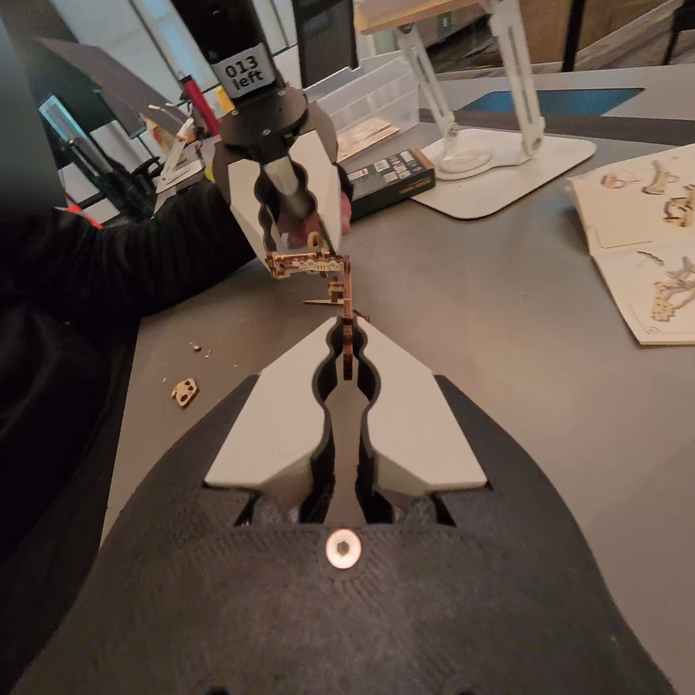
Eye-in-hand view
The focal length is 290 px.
Q: So which is further, point column 552, row 350 or point column 483, row 43?
A: point column 483, row 43
Q: So which is further, point column 57, row 108 or point column 218, row 310?
A: point column 57, row 108
Q: So which is further, point column 609, row 346 or point column 425, row 430?
A: point column 609, row 346
Q: What's the range from the camera to point column 127, row 424 in cm? Number only.
A: 27.3
Q: Distance between point column 483, row 43 and point column 425, row 430 please
[cm] Number only.
A: 530.6
Q: If you measured straight from point column 218, row 310 to point column 609, row 346 with a ruler, what would you get in cm? Number only.
A: 36.2
Q: How far is point column 552, row 350 away from point column 127, row 424 in cm? Number only.
A: 35.4
